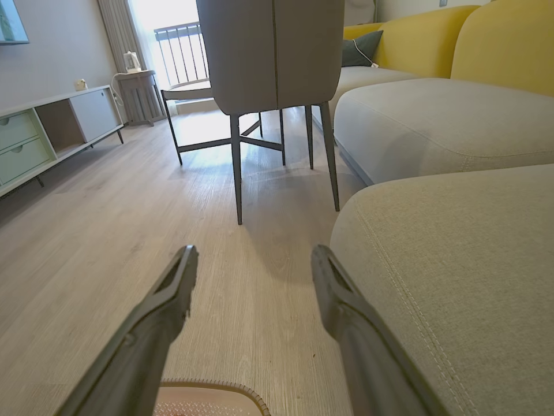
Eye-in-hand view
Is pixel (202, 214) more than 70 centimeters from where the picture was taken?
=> Yes
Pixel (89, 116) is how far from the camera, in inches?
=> Pixel (89, 116) is at a depth of 83.6 inches.
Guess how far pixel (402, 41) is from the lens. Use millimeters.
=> Pixel (402, 41) has a depth from the camera of 2045 millimeters.
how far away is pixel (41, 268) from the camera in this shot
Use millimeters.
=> From where the picture was taken, pixel (41, 268) is about 1009 millimeters away.
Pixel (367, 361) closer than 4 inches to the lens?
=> Yes
